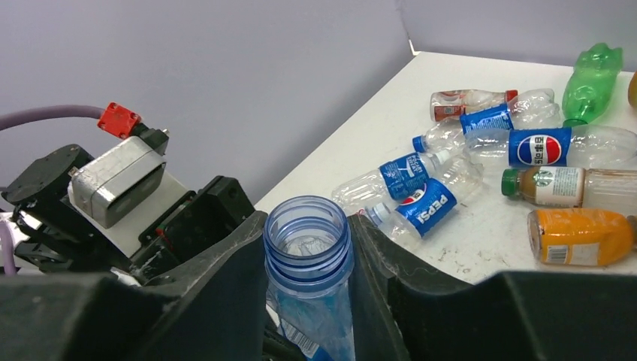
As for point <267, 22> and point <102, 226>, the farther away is point <267, 22>.
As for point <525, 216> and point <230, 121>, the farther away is point <230, 121>.
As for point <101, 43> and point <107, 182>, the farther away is point <101, 43>.
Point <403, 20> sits 84 cm from the camera.
